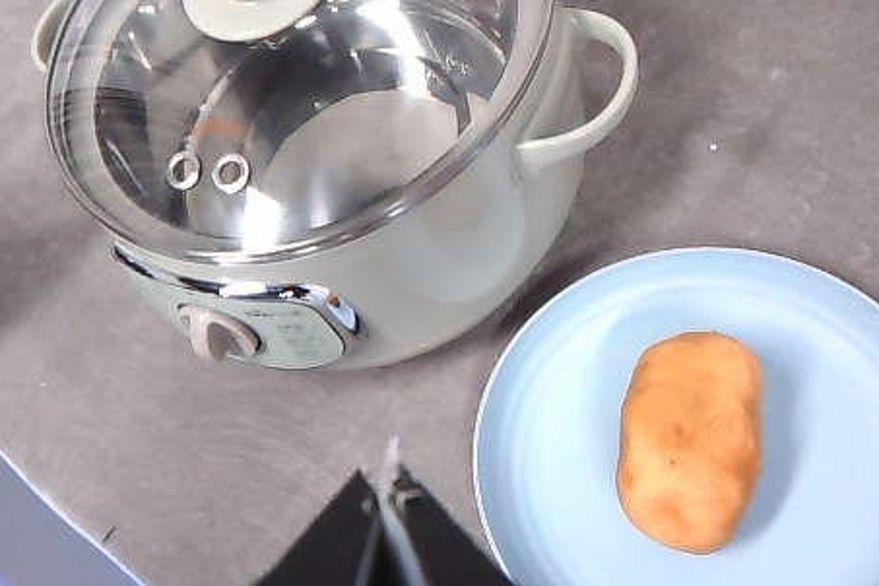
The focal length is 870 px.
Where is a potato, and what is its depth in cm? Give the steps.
Position in the image: (689, 449)
Endpoints: (683, 549), (699, 332)
Size in the image = √((699 − 683)² + (549 − 332)²) = 218 px
True size ≈ 9.0 cm
Distance = focal length × true size ÷ size in the image = 870 × 9.0 ÷ 218 = 35.9 cm
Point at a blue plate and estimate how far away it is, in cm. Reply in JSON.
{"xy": [841, 567], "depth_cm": 36.1}
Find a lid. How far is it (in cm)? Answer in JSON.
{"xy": [280, 14], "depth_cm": 35.8}
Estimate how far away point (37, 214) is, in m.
0.577
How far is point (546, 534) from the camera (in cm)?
39.6
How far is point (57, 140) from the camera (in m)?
0.402
